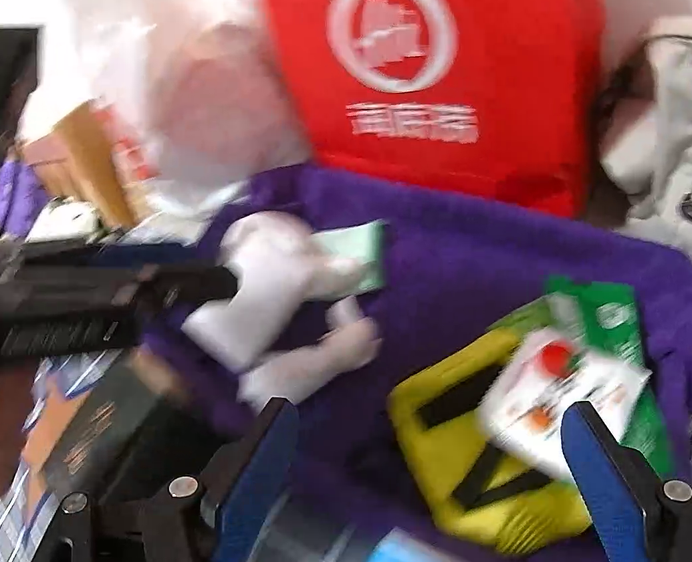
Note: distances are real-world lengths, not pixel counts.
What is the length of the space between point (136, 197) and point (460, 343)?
2.767 ft

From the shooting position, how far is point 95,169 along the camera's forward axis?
2.631ft

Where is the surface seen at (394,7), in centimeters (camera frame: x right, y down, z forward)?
(2.1, -16.6, 20.9)

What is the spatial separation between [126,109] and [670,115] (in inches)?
15.95

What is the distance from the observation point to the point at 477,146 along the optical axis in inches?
9.81

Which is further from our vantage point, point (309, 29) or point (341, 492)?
point (309, 29)

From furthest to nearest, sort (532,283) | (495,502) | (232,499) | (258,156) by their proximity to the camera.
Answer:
(258,156)
(532,283)
(495,502)
(232,499)

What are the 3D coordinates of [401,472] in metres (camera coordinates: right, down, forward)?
(0.025, 0.098, 0.193)

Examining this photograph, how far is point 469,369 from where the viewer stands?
18.1cm

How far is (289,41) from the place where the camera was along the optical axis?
276 mm

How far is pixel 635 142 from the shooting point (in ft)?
0.662

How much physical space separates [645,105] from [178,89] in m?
0.355

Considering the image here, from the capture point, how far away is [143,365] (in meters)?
0.225

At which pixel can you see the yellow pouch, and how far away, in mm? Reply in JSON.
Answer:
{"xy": [489, 456], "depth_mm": 167}

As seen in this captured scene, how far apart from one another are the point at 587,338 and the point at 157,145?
0.356 metres

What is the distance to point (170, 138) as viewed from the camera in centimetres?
32.1

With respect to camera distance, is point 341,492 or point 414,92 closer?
point 341,492

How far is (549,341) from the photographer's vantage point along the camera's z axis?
0.175 m
